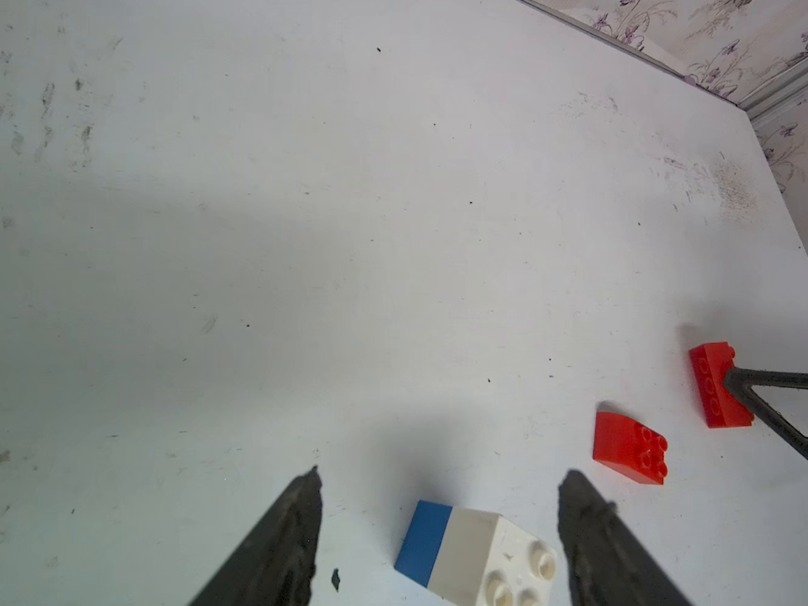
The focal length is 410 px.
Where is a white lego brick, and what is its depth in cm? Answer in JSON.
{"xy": [495, 569], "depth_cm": 15.7}
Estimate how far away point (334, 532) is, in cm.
20.2
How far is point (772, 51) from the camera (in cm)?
64.2
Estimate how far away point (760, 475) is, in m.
0.370
